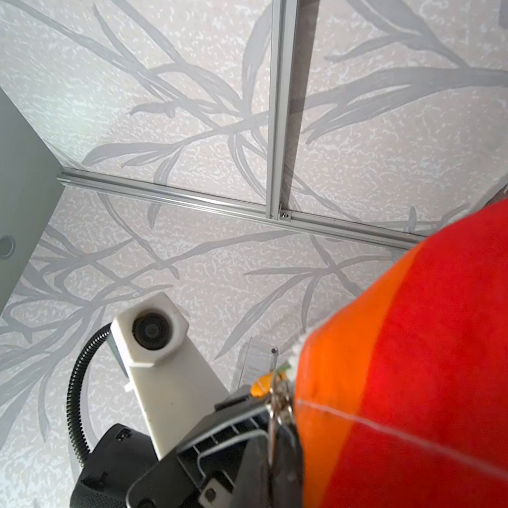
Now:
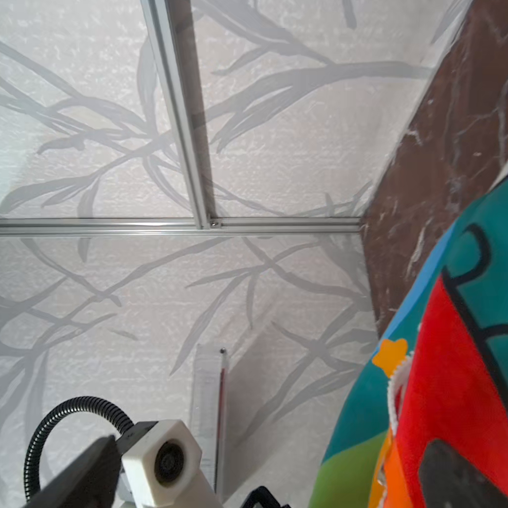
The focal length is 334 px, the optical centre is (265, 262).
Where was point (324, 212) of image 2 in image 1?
[404, 226]
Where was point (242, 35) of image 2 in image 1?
[370, 20]
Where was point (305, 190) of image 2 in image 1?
[389, 199]
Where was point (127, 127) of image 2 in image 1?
[222, 101]
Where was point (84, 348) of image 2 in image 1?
hidden
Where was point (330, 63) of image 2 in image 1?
[462, 66]
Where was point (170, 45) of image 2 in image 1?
[292, 21]
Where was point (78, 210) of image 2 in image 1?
[154, 176]
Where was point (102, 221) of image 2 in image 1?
[175, 190]
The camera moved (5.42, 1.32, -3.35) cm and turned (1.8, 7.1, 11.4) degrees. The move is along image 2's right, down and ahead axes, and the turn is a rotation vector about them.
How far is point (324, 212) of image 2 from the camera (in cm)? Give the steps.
Same point in image 1: (404, 226)
Lens distortion: small
With the camera's turn undone = (404, 226) rotated by (-1.8, -7.1, -11.4) degrees = (349, 216)
Disparity in x = 349 − 324 = 25 px
Pixels from centre = 349 − 265 = 84 px
Depth = (focal length × move right − pixels from centre × move ahead) ÷ disparity = (334 × 5.42 − 84 × (-3.35)) ÷ 25 = (1810.28 − (-281.4)) ÷ 25 = 2091.68 ÷ 25 = 83.7 cm
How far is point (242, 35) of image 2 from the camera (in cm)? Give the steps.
Same point in image 1: (370, 20)
Lens distortion: small, but non-square pixels can throw off triangulation
Estimated depth ≈ 46.9 cm
